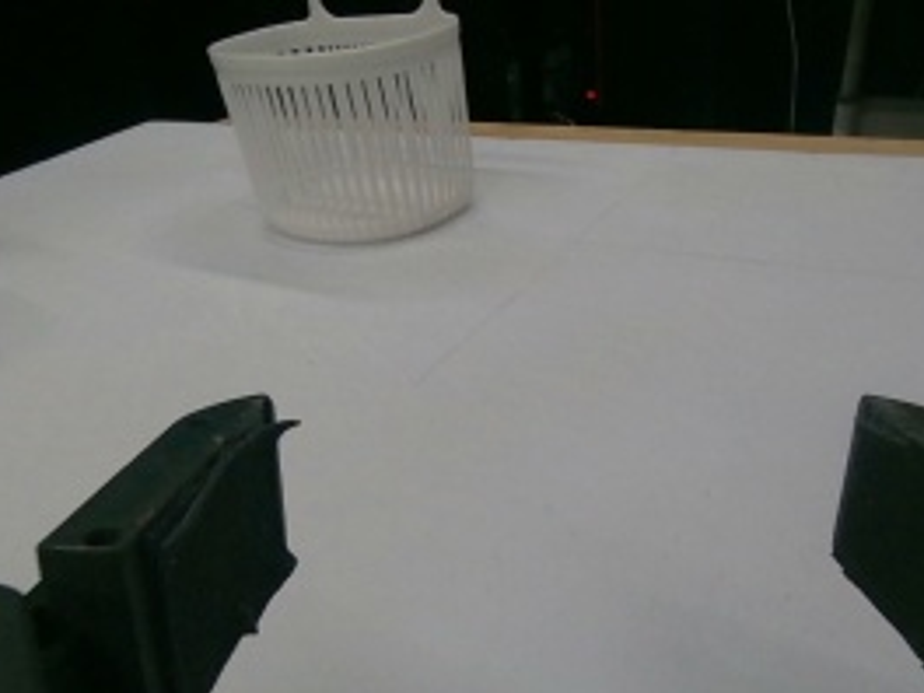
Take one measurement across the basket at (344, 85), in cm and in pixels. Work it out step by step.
Actual size ≈ 11.6 cm
Opposite edges: (237, 132), (463, 107)
Size in pixels = sqrt((463 - 237)^2 + (132 - 107)^2) = 227 px
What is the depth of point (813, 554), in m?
0.193
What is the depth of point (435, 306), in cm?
33.0
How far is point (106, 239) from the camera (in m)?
0.449
